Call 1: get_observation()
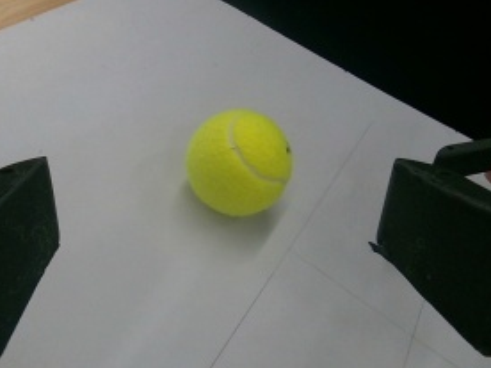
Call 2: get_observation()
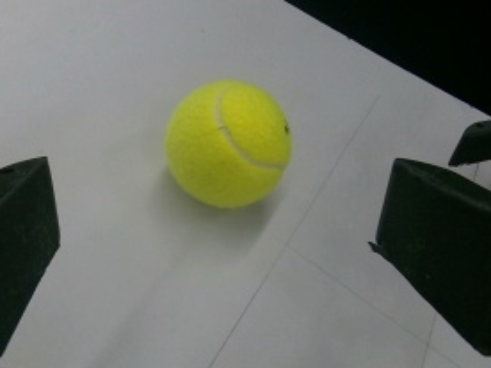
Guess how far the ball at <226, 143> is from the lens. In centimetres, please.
Around 17.8 cm
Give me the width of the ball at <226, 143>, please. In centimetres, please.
Around 6.1 cm
